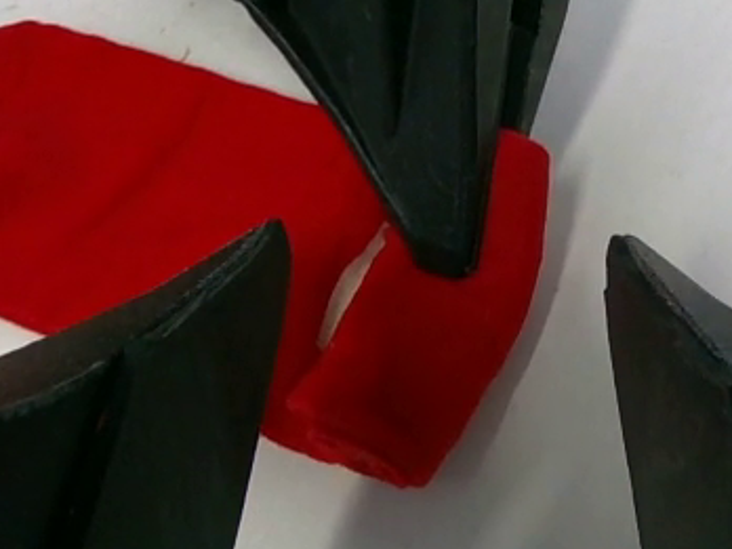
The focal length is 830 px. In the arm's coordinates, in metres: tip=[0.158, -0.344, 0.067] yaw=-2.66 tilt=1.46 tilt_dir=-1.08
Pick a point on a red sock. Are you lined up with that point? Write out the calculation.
Red sock: at (62, 171)
Going straight down, the gripper lands at: (461, 335)
Offset right in the image ~ -0.111 m
Offset up in the image ~ 0.050 m
Image right, in the arm's axes = (cos(yaw), sin(yaw)) = (cos(-2.66), sin(-2.66)) = (-0.886, -0.463)
Image up, in the arm's axes = (-sin(yaw), cos(yaw)) = (0.463, -0.886)
Move = offset right * image right + offset up * image up = -0.111 * (-0.886, -0.463) + 0.050 * (0.463, -0.886) = (0.121, 0.007) m
Goal = tip + move = (0.158, -0.344) + (0.121, 0.007) = (0.279, -0.337) m
Distance to move = sqrt(0.121**2 + 0.007**2) = 0.121 m
Lined up (within 0.02 m)? 0.121 >= 0.02, so no
